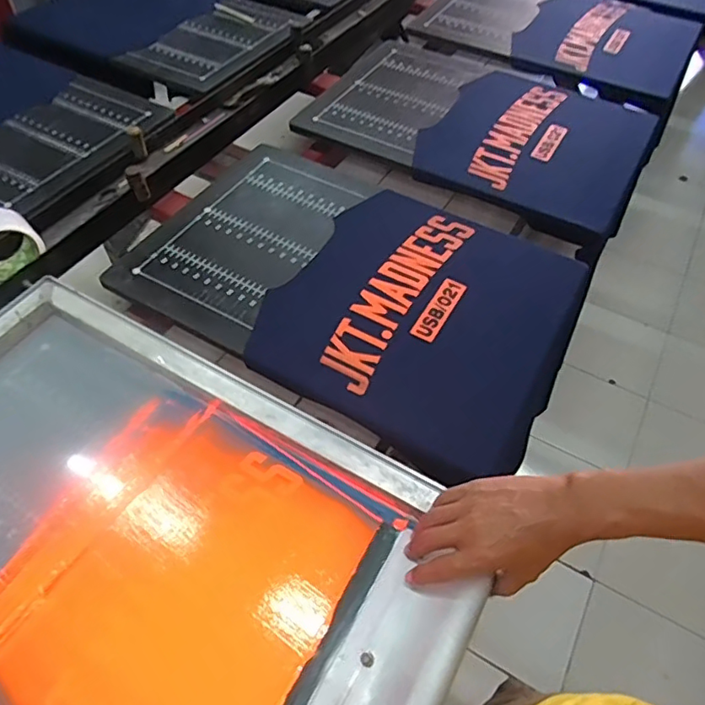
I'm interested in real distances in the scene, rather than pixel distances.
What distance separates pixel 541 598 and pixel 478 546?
0.936m

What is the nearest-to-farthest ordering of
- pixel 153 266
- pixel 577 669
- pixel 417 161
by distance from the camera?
pixel 153 266, pixel 417 161, pixel 577 669

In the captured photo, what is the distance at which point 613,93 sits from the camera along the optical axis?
1.055 meters

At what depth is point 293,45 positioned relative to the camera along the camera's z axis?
111.8cm

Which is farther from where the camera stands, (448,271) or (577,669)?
(577,669)

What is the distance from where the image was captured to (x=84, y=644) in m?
0.504

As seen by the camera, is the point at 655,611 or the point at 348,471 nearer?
the point at 348,471

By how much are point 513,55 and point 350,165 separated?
51.4 cm

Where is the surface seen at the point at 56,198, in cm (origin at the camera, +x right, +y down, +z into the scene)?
(-46.7, -24.3, 86.9)

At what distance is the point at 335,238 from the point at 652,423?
115.3cm

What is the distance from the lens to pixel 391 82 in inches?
43.25

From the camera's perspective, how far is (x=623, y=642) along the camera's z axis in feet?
3.949

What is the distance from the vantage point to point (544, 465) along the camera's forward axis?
1.443 metres

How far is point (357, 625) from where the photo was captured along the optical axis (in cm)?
50.0

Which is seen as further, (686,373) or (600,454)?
(686,373)

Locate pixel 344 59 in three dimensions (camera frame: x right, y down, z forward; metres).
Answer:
(-0.016, -0.590, 1.108)

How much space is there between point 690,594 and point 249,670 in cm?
115.1

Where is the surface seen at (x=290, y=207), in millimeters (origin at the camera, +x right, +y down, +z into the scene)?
(-98, -230, 873)

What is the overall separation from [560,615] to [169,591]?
1007 mm

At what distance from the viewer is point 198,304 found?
749 millimetres

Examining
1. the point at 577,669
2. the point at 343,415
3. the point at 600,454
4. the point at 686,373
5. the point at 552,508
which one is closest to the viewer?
the point at 552,508

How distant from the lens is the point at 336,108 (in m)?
1.038

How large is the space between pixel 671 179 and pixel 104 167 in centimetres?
215.8
